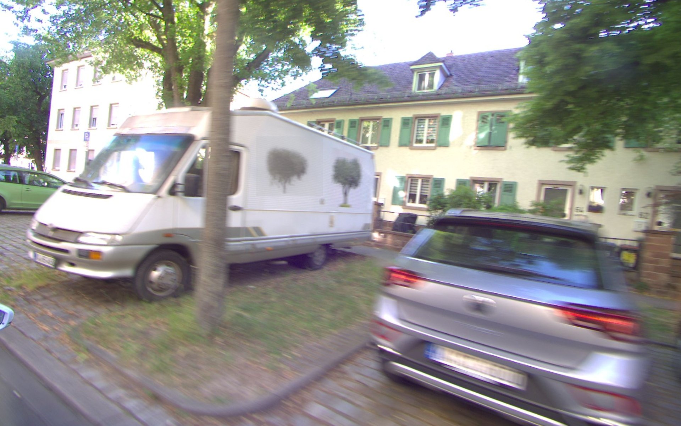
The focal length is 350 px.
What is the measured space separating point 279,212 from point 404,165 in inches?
459

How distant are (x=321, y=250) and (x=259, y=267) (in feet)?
5.49

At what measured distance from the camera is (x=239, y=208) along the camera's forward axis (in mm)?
5153

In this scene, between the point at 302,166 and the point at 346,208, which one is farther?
the point at 346,208

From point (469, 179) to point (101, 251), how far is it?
46.3ft

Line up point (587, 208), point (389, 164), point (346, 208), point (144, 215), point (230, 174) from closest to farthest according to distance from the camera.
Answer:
point (230, 174)
point (144, 215)
point (346, 208)
point (587, 208)
point (389, 164)

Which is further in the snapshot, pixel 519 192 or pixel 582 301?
pixel 519 192

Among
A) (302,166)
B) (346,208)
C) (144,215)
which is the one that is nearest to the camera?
(144,215)

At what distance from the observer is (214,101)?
3.18 m

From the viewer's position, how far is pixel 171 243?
4397mm

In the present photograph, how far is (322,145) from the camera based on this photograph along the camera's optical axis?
7.02m

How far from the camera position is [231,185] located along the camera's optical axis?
3.31m

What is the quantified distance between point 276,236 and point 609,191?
12.6 meters

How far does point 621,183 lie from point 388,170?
356 inches

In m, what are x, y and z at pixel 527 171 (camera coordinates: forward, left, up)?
(14.02, -7.41, 1.95)

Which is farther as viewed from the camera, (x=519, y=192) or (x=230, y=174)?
(x=519, y=192)

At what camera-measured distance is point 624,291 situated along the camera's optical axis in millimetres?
2103

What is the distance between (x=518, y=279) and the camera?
6.93 feet

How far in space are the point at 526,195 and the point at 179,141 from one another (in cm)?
1337

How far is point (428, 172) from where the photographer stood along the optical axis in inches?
634

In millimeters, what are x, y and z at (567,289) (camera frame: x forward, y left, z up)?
(2061, -1328, -382)

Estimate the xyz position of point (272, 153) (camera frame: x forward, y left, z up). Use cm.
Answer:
(586, 116, 112)

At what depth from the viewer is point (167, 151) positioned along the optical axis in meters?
4.55
